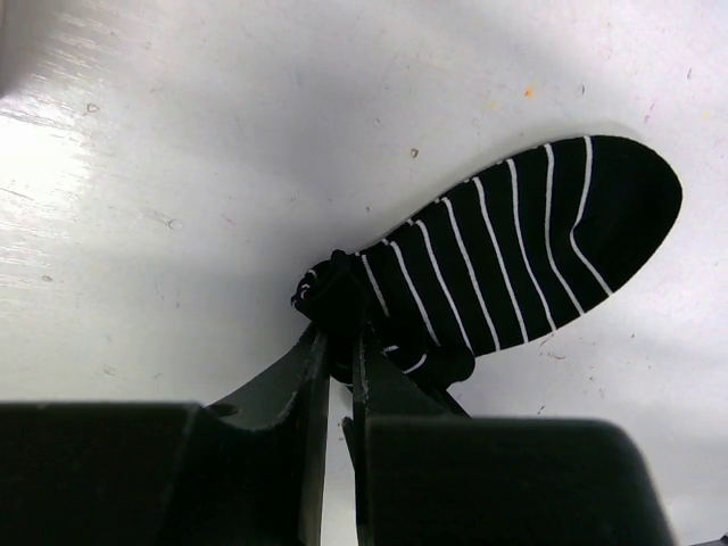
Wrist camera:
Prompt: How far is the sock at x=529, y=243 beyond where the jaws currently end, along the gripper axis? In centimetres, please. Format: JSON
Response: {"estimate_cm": 3.7}

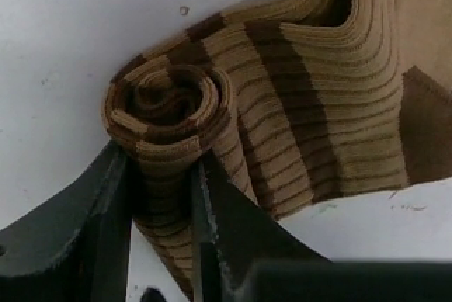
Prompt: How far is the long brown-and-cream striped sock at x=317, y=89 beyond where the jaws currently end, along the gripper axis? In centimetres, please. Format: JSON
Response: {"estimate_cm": 2.0}

